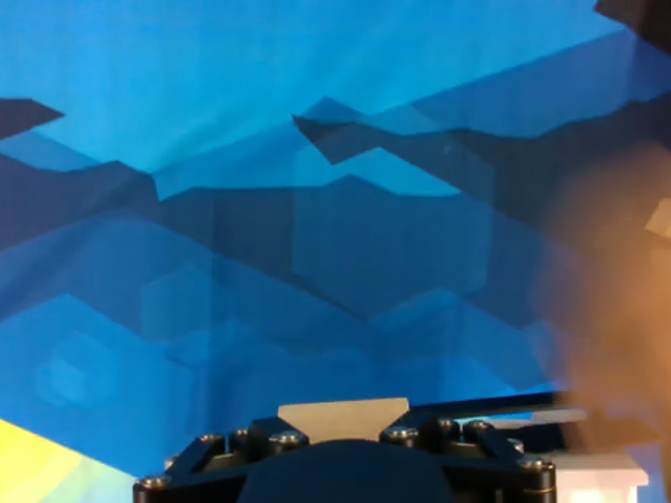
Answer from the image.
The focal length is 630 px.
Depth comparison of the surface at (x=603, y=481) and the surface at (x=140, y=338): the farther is the surface at (x=140, y=338).
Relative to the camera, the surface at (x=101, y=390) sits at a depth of 55.4 cm.
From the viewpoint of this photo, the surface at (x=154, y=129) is 51.4 cm away.
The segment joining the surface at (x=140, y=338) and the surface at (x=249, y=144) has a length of 19.1 cm.
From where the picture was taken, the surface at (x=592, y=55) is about 51.4 cm away.
